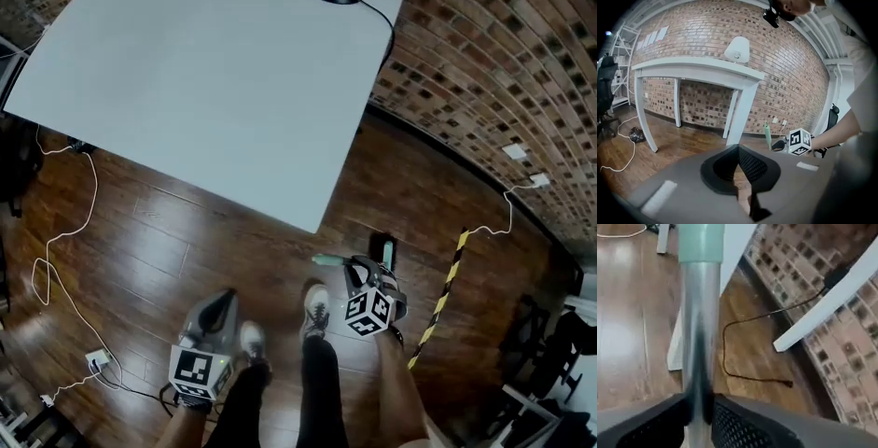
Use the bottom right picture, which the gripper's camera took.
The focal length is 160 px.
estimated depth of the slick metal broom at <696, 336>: 8.9 cm
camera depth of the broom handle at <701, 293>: 7.9 cm
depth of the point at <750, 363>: 69.4 cm
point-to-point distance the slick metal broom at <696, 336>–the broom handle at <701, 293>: 2.5 cm
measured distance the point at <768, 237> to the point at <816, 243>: 31.9 cm
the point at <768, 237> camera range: 84.7 cm
